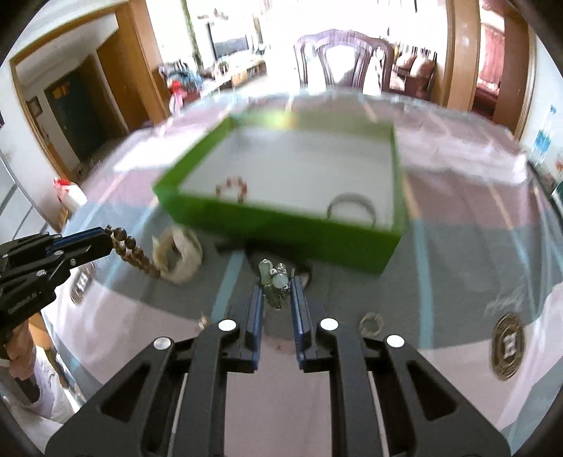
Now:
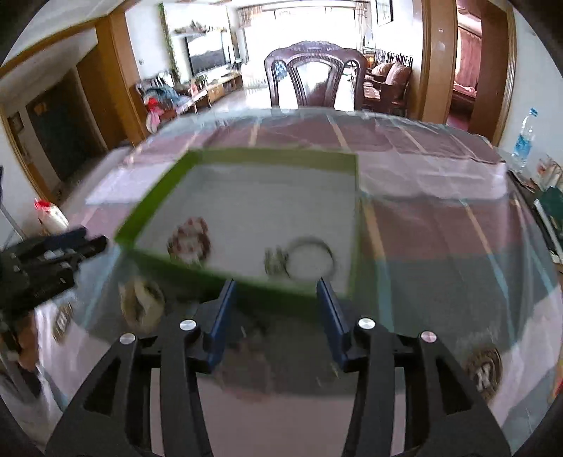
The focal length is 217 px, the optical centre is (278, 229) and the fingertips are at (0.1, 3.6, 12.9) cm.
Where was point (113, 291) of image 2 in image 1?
[145, 244]
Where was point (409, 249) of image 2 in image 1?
[441, 214]
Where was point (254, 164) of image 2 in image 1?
[293, 130]
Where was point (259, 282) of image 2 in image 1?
[312, 215]
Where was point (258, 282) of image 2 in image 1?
[311, 214]
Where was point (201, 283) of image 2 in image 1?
[245, 233]
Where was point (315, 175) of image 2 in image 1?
[353, 141]
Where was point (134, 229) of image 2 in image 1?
[174, 180]
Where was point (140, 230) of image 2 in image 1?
[182, 180]
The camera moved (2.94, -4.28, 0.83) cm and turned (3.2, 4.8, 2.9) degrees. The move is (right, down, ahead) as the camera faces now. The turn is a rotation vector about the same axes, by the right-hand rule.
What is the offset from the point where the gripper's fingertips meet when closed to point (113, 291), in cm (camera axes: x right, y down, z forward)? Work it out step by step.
In image 1: (145, 244)
Lens distortion: too large to triangulate
Depth by eye ≈ 23.3 cm
Right of the camera ≈ -23.4 cm
Down from the camera ≈ 8.9 cm
Offset = (right, down, depth) − fingertips = (-23.4, 8.9, 23.3) − (0.1, 3.6, 12.9) = (-23.5, 5.3, 10.4) cm
Between the fingers? no
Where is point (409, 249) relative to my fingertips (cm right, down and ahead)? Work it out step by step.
In image 1: (441, 214)
Lens distortion: too large to triangulate
Depth by eye ≈ 24.1 cm
Right of the camera ≈ 16.8 cm
Down from the camera ≈ 2.6 cm
Offset = (right, down, depth) − fingertips = (16.8, 2.6, 24.1) − (0.1, 3.6, 12.9) = (16.7, -1.0, 11.2) cm
Between the fingers? no
